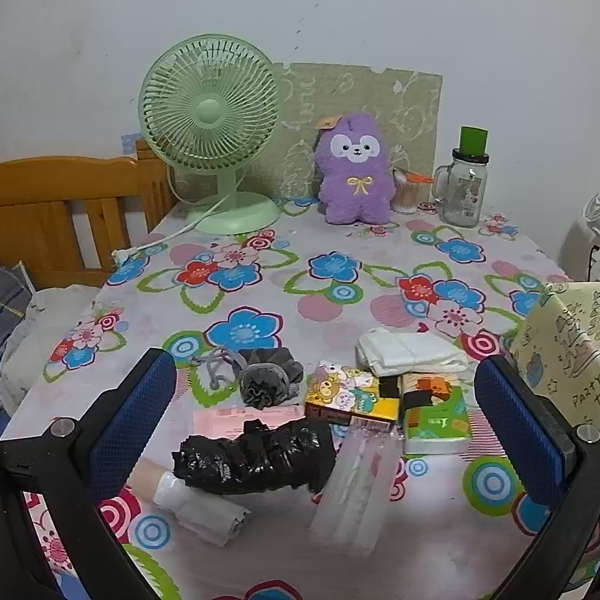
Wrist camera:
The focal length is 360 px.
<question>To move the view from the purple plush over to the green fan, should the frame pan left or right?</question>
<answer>left</answer>
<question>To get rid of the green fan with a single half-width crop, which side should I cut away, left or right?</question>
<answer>left</answer>
